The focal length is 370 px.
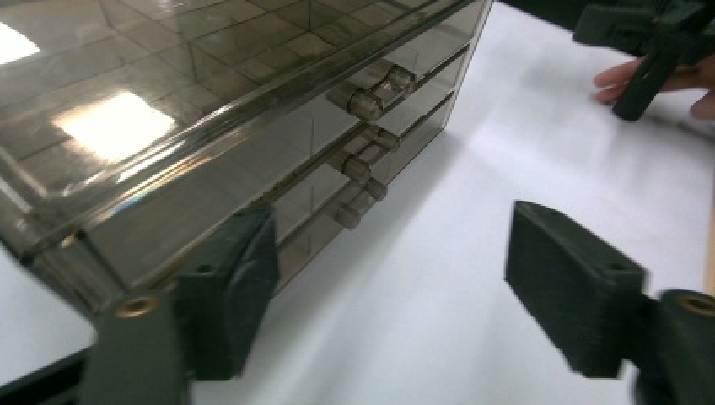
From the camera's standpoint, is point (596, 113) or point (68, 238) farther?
point (596, 113)

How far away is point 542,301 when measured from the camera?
85mm

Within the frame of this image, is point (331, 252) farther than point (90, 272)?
Yes

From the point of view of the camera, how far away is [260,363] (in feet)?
0.51

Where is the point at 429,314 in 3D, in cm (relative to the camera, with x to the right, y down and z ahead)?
(3.5, 5.5, 18.1)

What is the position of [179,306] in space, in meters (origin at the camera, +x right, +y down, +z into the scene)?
(-0.032, 0.018, 0.064)

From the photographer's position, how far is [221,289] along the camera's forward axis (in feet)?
0.21

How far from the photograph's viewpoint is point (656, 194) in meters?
0.27

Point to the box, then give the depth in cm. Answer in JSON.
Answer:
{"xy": [211, 127], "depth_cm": 8.1}

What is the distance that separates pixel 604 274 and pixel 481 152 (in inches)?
8.28

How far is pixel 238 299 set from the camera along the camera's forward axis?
0.07 meters

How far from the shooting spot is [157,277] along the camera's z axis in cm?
8.1

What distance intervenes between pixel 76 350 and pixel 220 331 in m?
0.13

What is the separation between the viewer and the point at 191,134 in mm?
79

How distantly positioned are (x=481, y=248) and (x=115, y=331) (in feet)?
0.62

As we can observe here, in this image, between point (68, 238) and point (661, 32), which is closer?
point (68, 238)

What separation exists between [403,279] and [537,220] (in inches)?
4.35

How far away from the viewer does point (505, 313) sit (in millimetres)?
188
